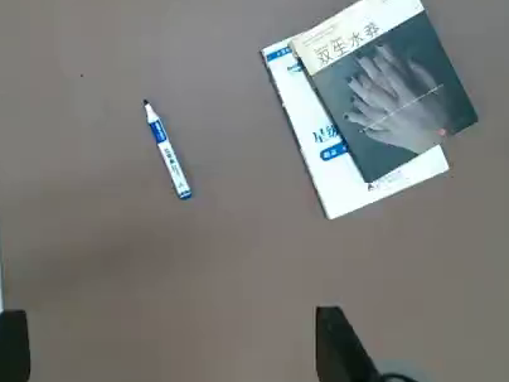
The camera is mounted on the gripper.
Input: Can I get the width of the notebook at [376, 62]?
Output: ~161 mm.
